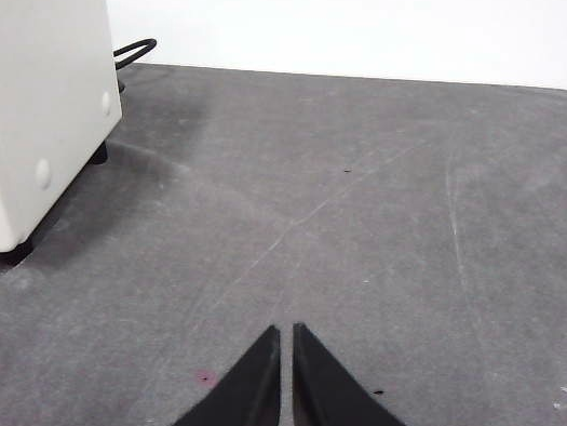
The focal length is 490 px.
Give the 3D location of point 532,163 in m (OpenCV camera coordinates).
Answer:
(0.247, -0.049, 0.486)

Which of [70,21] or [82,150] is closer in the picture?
[70,21]

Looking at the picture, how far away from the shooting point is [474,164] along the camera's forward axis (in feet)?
1.57

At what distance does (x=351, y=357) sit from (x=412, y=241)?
0.13 metres

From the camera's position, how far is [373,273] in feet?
1.08

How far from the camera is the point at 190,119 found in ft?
1.74

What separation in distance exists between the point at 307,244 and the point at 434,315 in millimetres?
100

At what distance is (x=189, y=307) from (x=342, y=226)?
140 mm

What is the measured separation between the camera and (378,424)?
0.247 feet

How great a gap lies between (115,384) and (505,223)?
0.31 metres

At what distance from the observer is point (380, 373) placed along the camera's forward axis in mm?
258

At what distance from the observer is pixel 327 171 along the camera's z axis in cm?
44.9

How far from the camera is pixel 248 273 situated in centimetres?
32.1

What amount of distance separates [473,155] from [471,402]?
309 millimetres

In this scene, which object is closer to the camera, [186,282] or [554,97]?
[186,282]

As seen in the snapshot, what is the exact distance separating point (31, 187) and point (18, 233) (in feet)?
0.09

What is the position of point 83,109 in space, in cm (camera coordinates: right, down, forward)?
(-14.6, -7.5, 35.8)

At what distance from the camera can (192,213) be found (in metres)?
0.38

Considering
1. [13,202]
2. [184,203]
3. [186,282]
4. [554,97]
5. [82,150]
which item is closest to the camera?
[13,202]

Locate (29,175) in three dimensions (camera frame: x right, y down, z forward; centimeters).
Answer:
(-14.9, -2.2, 28.9)

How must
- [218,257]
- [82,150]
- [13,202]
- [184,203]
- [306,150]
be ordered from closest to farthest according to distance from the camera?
[13,202] < [218,257] < [82,150] < [184,203] < [306,150]

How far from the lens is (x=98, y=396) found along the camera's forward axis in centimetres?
23.7

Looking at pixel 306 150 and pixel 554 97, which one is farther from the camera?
pixel 554 97
